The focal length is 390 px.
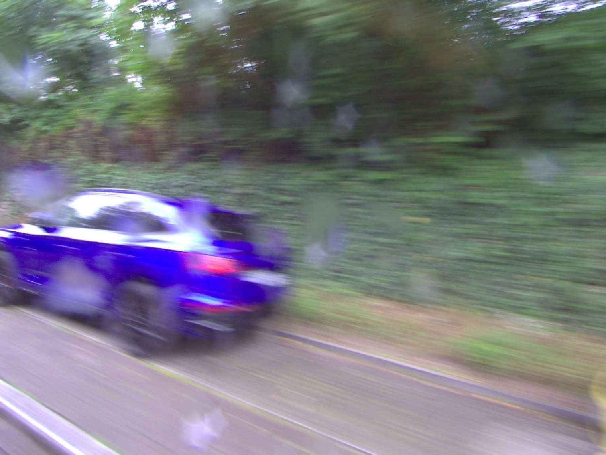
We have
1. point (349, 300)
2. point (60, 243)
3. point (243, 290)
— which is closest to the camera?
point (243, 290)

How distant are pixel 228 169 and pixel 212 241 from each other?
437cm

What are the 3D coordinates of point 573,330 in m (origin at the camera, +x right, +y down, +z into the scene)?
(3.30, 1.21, 4.94)

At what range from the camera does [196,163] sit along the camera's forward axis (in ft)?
28.0

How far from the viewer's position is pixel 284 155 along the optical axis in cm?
825

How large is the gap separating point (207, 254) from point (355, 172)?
368 centimetres

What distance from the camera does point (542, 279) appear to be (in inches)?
200

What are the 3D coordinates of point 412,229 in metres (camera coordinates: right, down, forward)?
(1.62, 0.04, 5.94)

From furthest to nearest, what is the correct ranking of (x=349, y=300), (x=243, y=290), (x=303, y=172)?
(x=303, y=172), (x=349, y=300), (x=243, y=290)

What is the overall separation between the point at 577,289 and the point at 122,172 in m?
9.09

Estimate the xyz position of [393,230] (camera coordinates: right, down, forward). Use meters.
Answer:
(1.38, 0.05, 6.08)

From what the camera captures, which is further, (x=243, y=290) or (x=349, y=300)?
(x=349, y=300)

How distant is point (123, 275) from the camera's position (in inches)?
154

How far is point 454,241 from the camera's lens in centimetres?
564

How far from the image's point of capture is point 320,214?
6645mm

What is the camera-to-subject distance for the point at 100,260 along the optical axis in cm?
411

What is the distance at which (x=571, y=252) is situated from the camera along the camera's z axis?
16.1ft

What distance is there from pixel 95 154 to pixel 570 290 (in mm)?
10442

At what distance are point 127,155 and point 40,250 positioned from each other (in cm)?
525

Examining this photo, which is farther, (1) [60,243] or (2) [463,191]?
(2) [463,191]

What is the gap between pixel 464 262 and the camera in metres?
5.58

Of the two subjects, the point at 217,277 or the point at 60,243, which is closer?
the point at 217,277

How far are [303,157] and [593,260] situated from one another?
4625 mm
